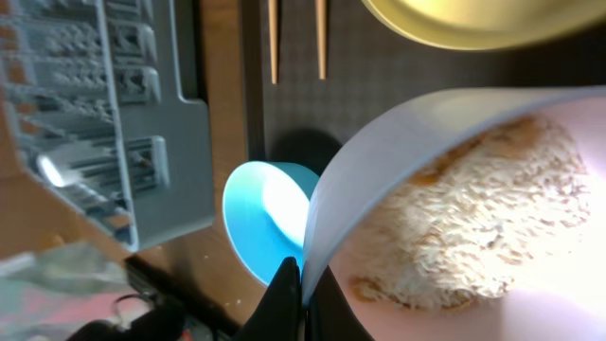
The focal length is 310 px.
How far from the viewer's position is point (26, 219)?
30.17 inches

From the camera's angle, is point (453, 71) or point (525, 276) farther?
point (453, 71)

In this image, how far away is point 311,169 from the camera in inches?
11.10

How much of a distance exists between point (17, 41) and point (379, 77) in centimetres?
70.1

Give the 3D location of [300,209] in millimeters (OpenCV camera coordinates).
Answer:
(0, 39, 292)

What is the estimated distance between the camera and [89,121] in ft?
1.792

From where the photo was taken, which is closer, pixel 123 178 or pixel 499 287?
pixel 499 287

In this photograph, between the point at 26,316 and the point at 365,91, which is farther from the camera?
the point at 26,316

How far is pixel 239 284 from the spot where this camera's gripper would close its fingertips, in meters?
0.341

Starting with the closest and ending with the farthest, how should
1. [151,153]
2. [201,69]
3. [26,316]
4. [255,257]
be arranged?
[255,257], [151,153], [201,69], [26,316]

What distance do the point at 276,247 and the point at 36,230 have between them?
2.667 feet

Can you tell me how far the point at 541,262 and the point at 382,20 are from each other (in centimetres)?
16.1

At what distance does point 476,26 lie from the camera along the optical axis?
0.589 feet

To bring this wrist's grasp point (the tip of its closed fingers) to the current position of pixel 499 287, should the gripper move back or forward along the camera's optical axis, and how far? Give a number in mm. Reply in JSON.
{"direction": "forward", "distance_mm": 37}

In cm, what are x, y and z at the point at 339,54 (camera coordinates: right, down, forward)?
(3.1, -9.0, 24.0)

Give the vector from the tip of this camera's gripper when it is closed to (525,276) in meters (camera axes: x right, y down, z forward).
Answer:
(0.095, 0.010, 0.033)

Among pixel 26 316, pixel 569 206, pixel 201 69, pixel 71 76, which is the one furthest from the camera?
pixel 26 316

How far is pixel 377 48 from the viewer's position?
0.723 ft

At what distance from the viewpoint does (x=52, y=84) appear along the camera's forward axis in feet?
2.021

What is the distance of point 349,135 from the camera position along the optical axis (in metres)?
0.249

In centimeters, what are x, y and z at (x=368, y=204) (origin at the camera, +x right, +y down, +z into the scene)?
(1.6, 0.8, 7.1)

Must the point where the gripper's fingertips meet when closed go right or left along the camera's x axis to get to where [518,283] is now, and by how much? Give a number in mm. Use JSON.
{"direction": "right", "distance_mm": 93}

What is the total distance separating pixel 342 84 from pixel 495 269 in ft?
0.542

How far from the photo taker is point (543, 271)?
12.5cm

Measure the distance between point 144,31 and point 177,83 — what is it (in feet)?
0.186

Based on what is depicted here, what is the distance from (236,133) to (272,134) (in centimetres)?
5.7

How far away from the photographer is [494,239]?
0.426 ft
